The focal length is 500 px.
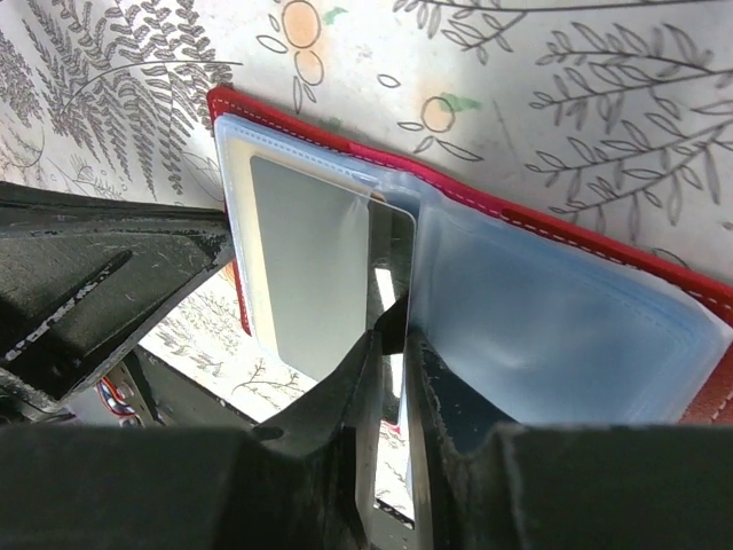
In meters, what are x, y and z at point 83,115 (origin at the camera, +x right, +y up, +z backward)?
(-0.125, 0.071, -0.227)

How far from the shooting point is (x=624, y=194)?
92 mm

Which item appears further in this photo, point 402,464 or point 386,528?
point 386,528

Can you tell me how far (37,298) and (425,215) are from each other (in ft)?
0.423

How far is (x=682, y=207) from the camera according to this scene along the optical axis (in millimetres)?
87

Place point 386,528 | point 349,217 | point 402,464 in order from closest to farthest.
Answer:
1. point 349,217
2. point 402,464
3. point 386,528

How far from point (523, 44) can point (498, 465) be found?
0.082 m

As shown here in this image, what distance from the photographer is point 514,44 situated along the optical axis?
0.092 m

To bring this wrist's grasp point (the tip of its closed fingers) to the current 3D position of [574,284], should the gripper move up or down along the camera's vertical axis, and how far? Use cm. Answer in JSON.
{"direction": "up", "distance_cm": 1.8}

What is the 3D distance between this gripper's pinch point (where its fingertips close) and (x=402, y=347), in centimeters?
0.4

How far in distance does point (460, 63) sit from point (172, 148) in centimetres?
12.9

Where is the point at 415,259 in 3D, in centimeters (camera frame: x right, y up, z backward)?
(1.3, 0.4, -13.2)

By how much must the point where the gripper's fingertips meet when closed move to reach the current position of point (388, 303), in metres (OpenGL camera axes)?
(-0.002, 0.012, 0.002)

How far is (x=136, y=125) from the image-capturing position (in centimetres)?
19.9

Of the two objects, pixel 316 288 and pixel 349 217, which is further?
pixel 316 288

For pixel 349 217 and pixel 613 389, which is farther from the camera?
pixel 349 217

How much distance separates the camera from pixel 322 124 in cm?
13.5

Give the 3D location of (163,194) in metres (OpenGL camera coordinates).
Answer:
(-0.085, 0.034, -0.214)

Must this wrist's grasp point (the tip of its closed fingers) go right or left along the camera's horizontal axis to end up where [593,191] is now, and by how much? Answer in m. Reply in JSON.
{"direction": "right", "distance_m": 0.037}

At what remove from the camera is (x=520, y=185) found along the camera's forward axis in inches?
4.15

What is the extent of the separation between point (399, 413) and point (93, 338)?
109 millimetres

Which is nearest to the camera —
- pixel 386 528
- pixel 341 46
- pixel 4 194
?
pixel 341 46

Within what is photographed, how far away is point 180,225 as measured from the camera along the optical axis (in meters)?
0.170

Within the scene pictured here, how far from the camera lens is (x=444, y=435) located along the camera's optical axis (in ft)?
0.232

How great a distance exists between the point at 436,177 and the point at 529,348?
0.157 ft

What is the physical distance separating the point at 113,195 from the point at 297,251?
0.445 ft

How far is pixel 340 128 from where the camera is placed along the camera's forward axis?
0.431ft
